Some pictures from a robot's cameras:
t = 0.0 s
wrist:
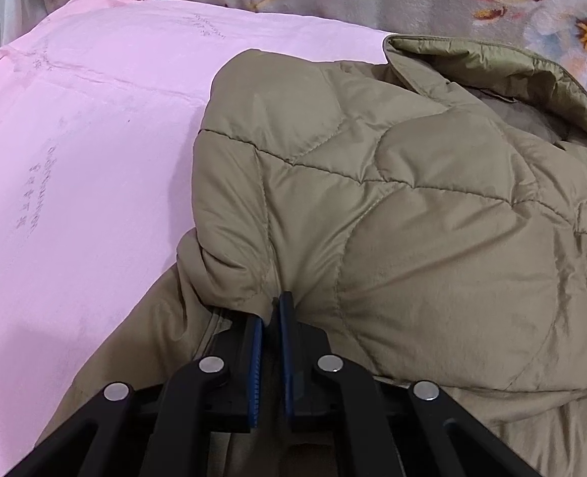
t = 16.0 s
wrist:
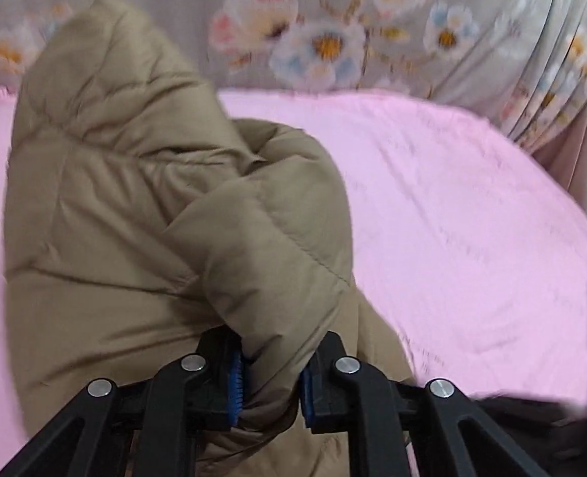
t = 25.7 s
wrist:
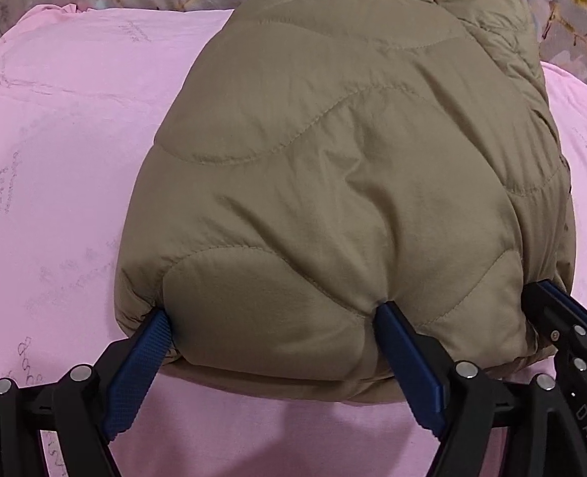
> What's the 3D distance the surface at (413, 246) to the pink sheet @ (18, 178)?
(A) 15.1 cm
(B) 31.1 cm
B
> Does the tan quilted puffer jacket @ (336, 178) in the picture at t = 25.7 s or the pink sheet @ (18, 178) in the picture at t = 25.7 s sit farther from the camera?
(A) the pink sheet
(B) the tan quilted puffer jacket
A
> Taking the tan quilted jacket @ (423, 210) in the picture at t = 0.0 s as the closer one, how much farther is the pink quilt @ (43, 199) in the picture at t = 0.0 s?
2.2 cm.
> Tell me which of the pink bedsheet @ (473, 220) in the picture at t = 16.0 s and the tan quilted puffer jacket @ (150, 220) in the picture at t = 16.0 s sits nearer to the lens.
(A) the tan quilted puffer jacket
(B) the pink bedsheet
A
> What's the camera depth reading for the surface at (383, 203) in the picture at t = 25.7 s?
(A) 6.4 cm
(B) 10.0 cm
B
